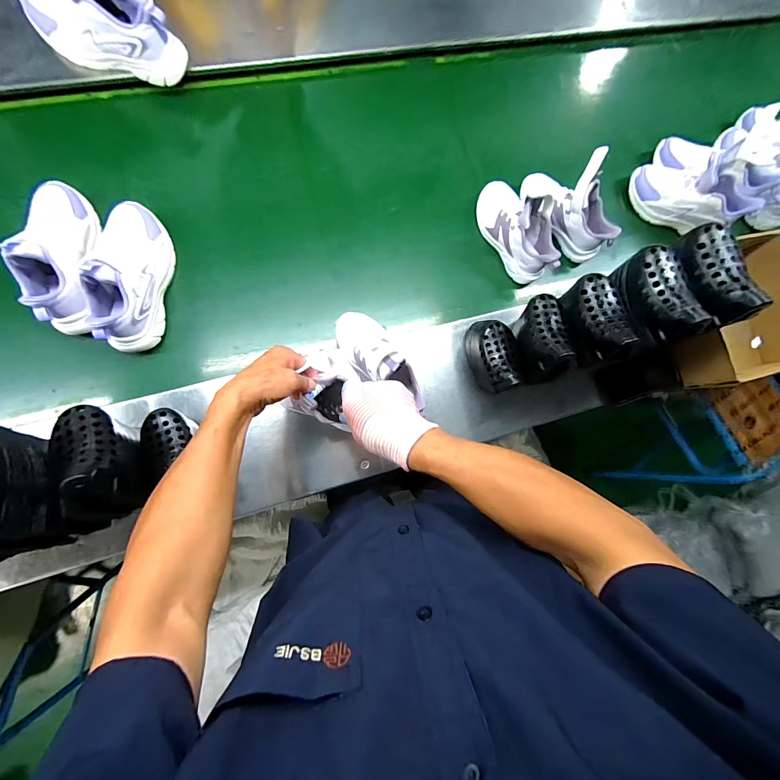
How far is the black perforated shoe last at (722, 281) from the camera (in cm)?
52.0
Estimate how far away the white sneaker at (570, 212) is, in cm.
66.9
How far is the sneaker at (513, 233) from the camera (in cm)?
66.8
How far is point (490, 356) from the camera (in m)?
0.573
